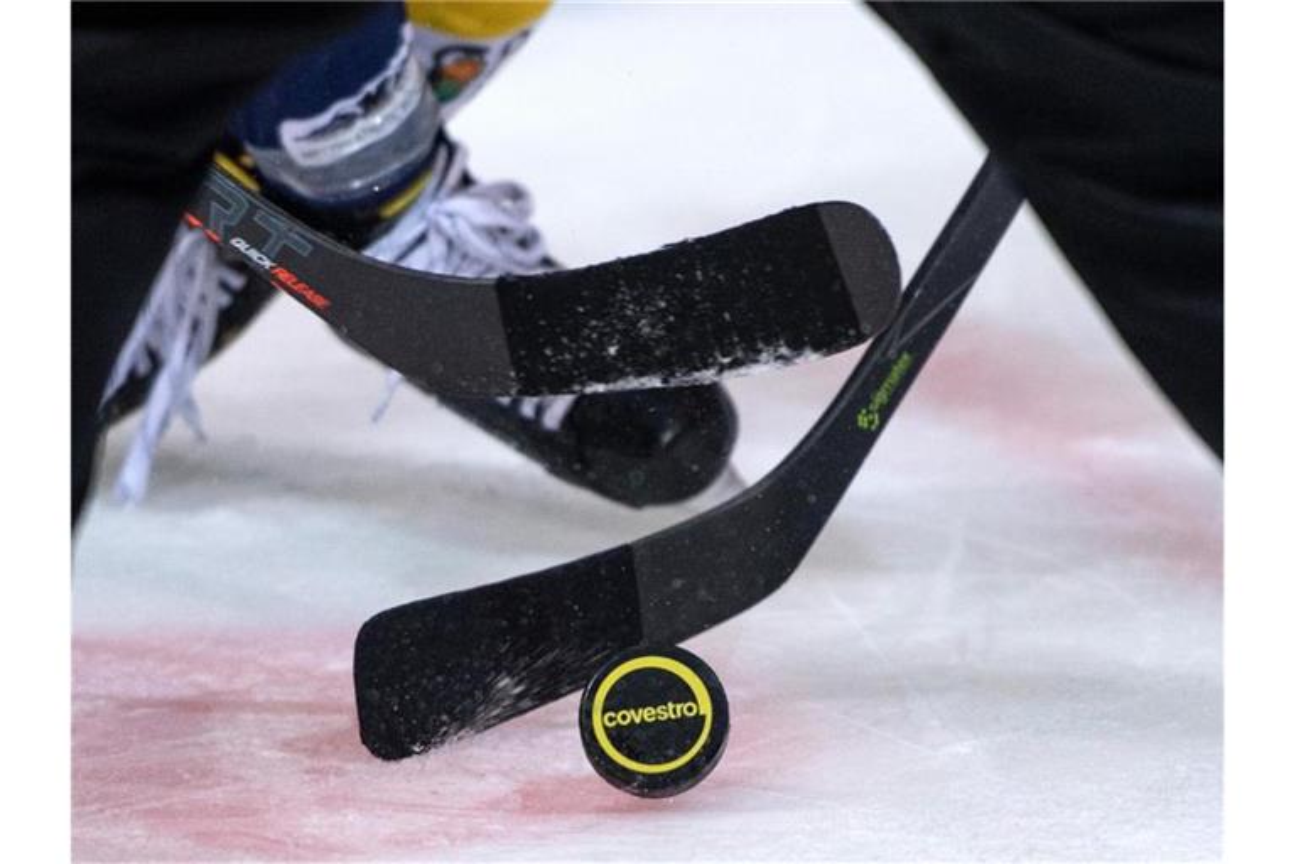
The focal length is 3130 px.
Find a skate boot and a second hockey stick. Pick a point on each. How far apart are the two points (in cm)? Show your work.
Skate boot: pixel (448, 245), depth ≈ 203.3 cm
Second hockey stick: pixel (674, 564), depth ≈ 162.3 cm
Offset across the image ≈ 23.8 cm
Depth offset = 203.3 - 162.3 = 41.0 cm
Distance = √(offset across the image² + depth offset²) = √(23.8² + 41.0²) = 47.4 cm
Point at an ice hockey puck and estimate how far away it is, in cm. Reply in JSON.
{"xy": [653, 721], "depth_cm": 150.6}
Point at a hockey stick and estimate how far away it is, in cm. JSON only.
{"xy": [586, 304], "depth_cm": 157.5}
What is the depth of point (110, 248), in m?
1.24
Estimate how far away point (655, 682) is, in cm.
151.7
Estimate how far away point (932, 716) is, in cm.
161.6
